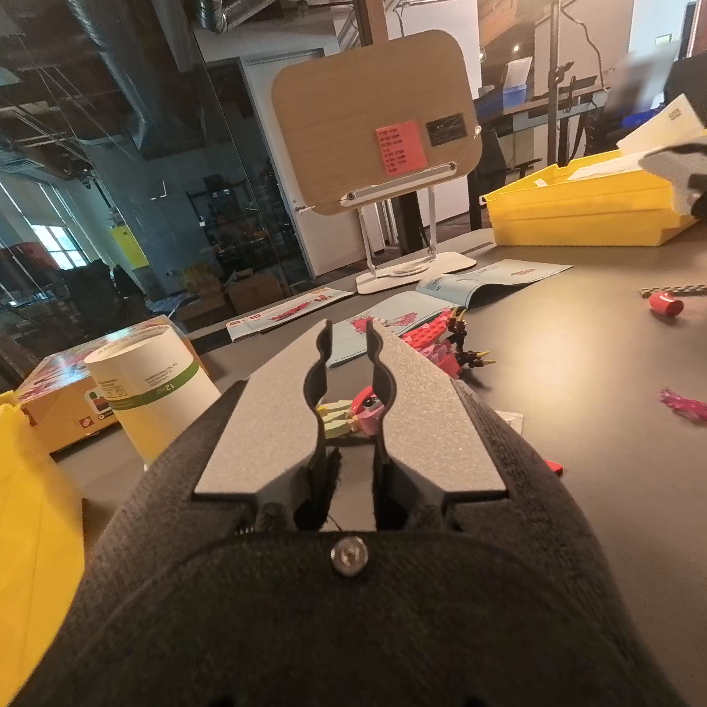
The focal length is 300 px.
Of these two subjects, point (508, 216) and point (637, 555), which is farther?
point (508, 216)

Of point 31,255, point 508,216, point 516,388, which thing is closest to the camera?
point 516,388

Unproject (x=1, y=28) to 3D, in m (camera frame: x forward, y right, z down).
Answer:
(2.310, -2.740, -2.534)

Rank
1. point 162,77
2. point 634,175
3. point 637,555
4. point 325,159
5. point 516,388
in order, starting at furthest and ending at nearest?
point 162,77, point 325,159, point 634,175, point 516,388, point 637,555

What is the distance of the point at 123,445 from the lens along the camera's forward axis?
0.312m

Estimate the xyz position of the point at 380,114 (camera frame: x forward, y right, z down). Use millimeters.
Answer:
(510, 47, -411)

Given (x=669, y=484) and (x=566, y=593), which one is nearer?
(x=566, y=593)

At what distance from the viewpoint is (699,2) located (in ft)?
13.061

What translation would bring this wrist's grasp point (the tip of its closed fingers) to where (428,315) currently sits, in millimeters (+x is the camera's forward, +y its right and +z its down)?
(224, 95, -33)

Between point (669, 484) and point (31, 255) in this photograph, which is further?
point (31, 255)

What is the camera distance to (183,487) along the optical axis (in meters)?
0.064

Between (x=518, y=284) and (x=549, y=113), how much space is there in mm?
812

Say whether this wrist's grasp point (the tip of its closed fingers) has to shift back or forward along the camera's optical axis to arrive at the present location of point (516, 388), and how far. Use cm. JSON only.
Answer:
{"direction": "forward", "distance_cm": 8.4}

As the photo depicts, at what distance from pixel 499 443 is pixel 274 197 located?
4.653 m

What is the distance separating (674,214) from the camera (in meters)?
0.372

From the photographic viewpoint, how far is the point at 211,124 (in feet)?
12.584

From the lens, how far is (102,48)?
2.975m

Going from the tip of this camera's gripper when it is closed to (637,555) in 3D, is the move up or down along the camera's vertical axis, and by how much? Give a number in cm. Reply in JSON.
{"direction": "down", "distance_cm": 10.2}

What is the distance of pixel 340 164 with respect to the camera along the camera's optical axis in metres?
0.512

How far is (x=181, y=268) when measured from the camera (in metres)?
4.572

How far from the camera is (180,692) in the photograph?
0.122ft

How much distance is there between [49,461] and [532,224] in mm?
706

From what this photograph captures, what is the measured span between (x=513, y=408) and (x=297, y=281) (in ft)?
14.372

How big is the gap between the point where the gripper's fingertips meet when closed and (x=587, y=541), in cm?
11.7

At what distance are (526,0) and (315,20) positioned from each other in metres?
3.767

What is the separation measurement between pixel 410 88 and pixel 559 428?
0.598m

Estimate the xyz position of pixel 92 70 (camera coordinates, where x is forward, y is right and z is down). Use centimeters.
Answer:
(330.1, -290.0, -315.0)
